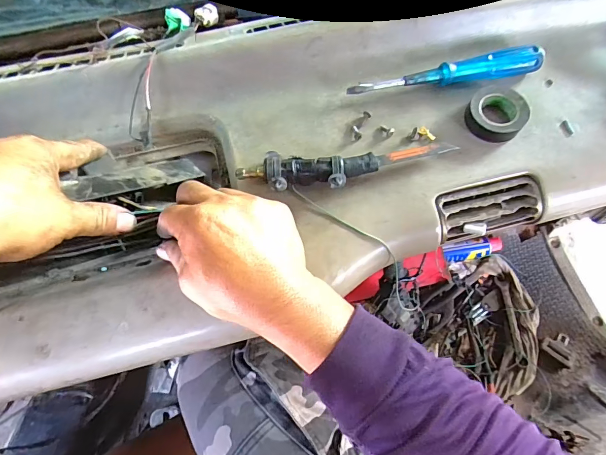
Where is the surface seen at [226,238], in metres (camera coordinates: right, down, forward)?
(-0.052, 0.008, 0.266)

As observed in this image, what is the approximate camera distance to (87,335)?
0.309m

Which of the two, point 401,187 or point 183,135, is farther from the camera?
point 183,135

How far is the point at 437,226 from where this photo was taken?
1.130ft

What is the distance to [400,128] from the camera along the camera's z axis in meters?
0.370

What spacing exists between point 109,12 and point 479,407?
1.737ft

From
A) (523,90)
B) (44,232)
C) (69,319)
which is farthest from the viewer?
(523,90)

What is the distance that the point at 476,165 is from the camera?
35.0 cm

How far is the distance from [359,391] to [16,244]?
8.87 inches

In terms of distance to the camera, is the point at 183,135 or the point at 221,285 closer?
the point at 221,285

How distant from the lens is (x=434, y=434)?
0.235 metres

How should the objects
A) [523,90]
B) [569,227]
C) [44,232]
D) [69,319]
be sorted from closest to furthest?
1. [44,232]
2. [69,319]
3. [523,90]
4. [569,227]

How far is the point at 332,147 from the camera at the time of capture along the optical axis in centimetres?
36.6

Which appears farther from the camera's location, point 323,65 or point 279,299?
point 323,65

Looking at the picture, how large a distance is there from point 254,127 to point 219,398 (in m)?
0.274

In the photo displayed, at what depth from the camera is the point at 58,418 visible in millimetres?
742

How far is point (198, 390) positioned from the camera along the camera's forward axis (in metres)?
0.405

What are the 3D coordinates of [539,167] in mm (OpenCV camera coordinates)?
(222, -56, 347)

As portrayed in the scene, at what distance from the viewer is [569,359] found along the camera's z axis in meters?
0.780

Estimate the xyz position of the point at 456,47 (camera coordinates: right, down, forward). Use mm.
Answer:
(157, -182, 381)

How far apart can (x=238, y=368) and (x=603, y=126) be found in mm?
432

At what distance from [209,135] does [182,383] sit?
0.888 ft

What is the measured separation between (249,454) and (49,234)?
0.867ft
